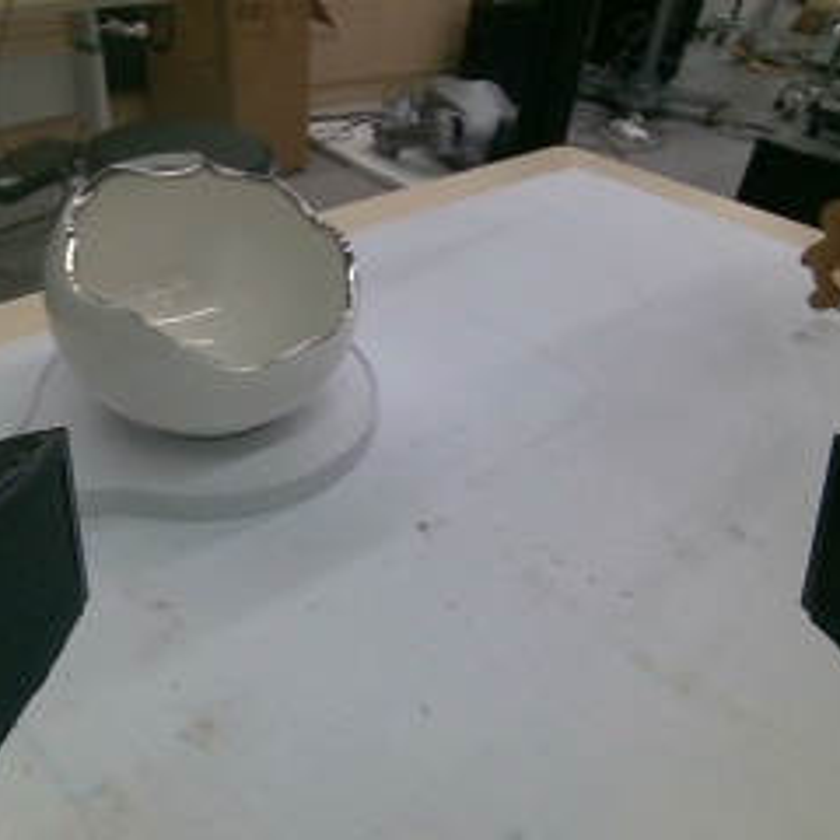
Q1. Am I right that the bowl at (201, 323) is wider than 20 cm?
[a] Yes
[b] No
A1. b

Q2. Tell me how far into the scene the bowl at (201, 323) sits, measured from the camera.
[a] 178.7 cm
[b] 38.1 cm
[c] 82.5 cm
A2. b

